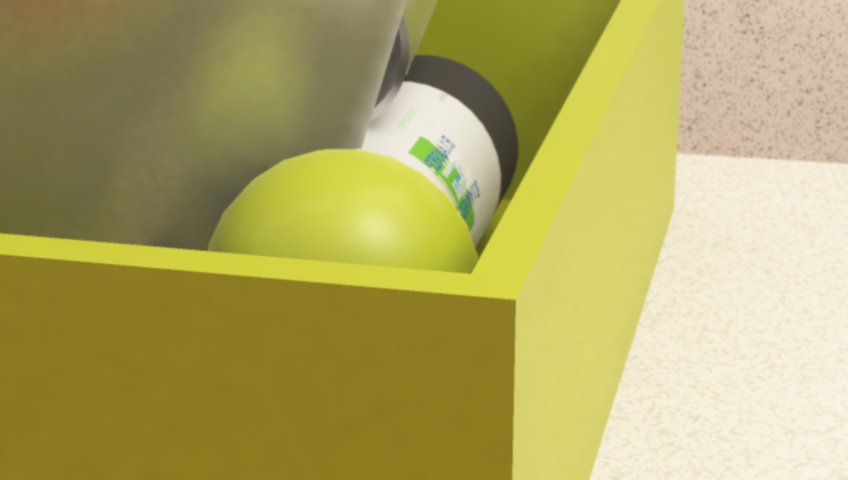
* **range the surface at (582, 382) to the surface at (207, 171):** 13 cm.
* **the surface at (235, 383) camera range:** 47 cm.
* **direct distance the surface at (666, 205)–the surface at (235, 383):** 38 cm.
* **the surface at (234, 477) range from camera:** 48 cm.
